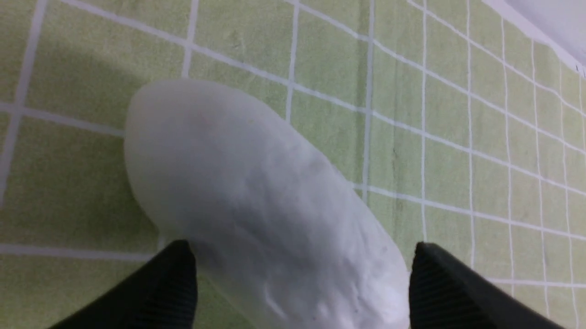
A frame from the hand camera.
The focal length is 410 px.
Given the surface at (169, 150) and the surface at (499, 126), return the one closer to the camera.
the surface at (169, 150)
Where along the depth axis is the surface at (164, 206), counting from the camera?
about 11.3 centimetres
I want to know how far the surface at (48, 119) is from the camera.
about 12.4 centimetres
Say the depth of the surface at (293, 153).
about 11.8 centimetres
